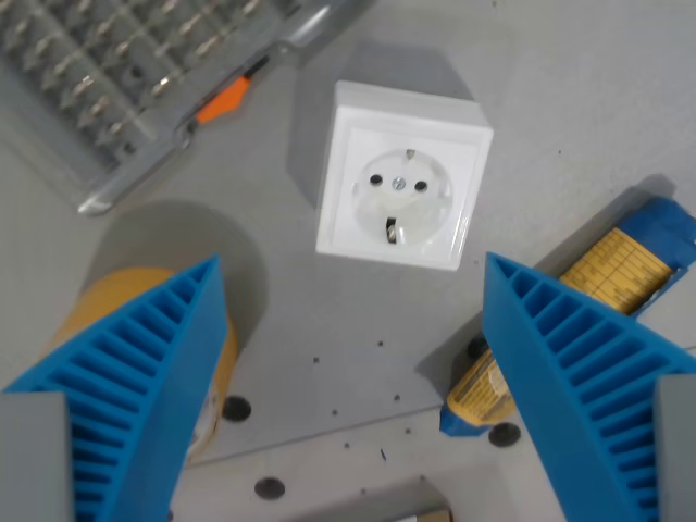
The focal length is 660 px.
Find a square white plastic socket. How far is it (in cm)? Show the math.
Location: (407, 158)
Edge pixels: (392, 262), (416, 93)
Size in the image = √((416 − 392)² + (262 − 93)²) = 171 px
Actual size ≈ 7.3 cm
Distance from the camera = focal length × actual size / size in the image = 660 × 7.3 / 171 = 28.2 cm
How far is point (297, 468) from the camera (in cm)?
38.5
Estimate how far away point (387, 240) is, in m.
0.27
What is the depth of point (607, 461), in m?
0.10
